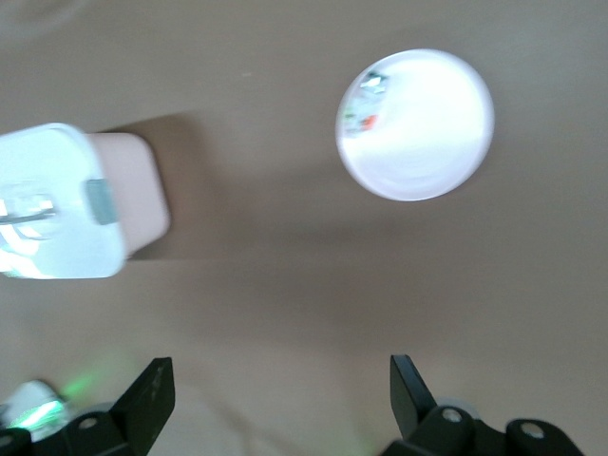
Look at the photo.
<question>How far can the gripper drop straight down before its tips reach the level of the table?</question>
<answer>15.2 inches</answer>
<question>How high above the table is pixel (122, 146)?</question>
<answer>2.7 inches</answer>
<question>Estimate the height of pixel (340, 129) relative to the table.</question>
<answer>0.6 inches</answer>
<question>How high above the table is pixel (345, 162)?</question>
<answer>0.0 inches</answer>
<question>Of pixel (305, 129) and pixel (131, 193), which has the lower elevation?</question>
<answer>pixel (305, 129)</answer>
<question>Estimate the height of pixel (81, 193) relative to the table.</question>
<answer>6.1 inches</answer>
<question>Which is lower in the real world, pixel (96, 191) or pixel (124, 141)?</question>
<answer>pixel (124, 141)</answer>
